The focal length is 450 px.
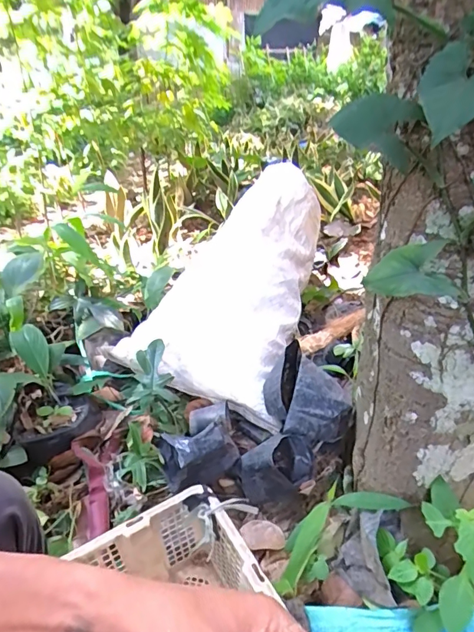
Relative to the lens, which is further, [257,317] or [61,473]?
[257,317]

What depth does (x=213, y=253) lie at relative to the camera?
3.868 feet

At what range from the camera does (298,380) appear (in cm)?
86.8

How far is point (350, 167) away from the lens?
271.1cm

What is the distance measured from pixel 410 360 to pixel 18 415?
2.481 ft

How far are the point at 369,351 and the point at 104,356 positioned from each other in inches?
25.64

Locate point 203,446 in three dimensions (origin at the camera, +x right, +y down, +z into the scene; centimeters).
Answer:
(-6.0, 23.0, 79.6)

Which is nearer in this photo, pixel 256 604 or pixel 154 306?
pixel 256 604

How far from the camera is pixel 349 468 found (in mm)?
855

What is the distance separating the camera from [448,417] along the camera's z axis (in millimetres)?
625

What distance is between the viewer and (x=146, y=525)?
647 mm

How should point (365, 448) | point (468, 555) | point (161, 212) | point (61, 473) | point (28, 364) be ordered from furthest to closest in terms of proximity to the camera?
point (161, 212), point (28, 364), point (61, 473), point (365, 448), point (468, 555)

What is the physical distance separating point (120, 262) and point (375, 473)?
4.020ft

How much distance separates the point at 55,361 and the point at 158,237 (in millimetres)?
719

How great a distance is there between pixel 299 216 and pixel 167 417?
2.050 feet

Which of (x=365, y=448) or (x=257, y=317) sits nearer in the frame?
(x=365, y=448)

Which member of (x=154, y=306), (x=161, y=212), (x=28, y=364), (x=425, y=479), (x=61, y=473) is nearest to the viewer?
(x=425, y=479)

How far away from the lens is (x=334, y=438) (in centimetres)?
87.0

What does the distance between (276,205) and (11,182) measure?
1.688 m

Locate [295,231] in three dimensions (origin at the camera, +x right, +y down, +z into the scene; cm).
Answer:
(15.6, -22.5, 119.9)

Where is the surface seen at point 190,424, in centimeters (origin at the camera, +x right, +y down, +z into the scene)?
(-9.8, 22.9, 95.5)

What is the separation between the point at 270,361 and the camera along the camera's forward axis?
102.4cm

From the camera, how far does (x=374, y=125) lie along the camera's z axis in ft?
1.570
